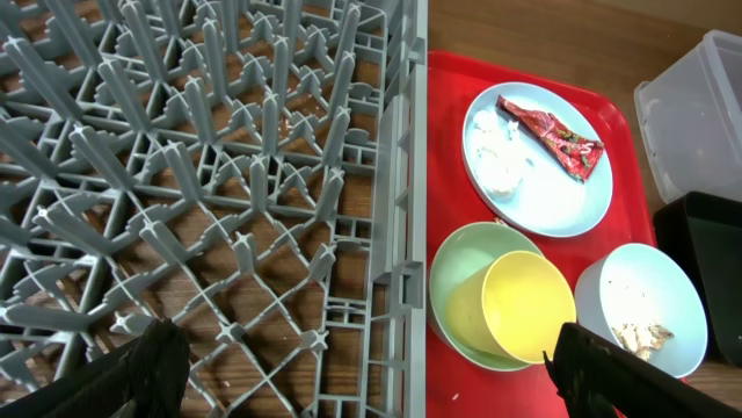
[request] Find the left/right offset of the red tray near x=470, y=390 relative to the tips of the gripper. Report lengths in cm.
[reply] 8.4 cm to the right.
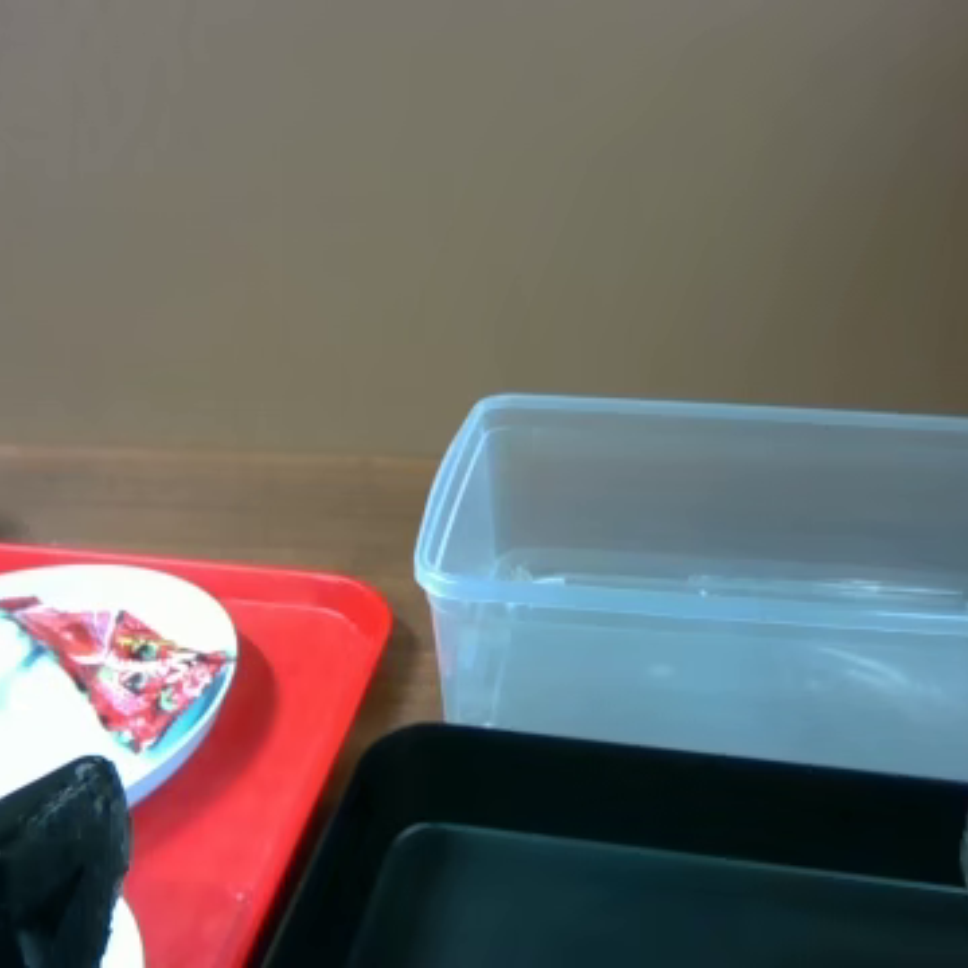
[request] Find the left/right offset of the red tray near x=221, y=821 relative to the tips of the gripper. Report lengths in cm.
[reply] 12.1 cm to the left.
